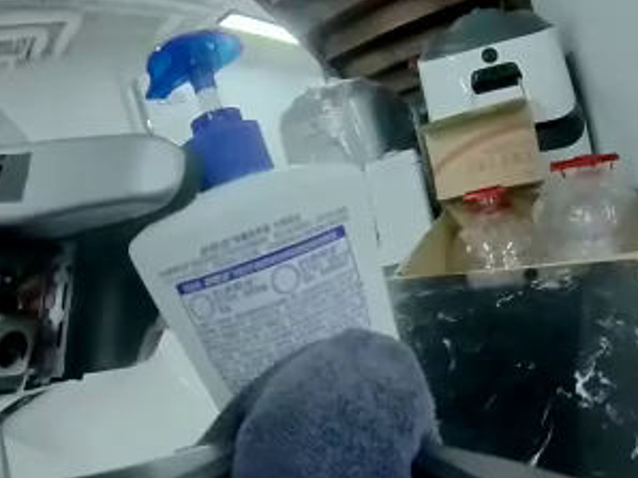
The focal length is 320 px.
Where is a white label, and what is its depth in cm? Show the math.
Position in the image: (272, 290)
Endpoints: (195, 330), (353, 254)
Size in the image = √((353 - 195)² + (330 - 254)²) = 175 px
Real size ≈ 6.1 cm
Depth = focal length × real size / size in the image = 320 × 6.1 / 175 = 11.2 cm
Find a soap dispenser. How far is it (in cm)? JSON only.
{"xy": [221, 148], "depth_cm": 10.1}
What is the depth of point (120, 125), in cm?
202.5
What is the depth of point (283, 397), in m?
0.086
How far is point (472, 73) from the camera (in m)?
0.894
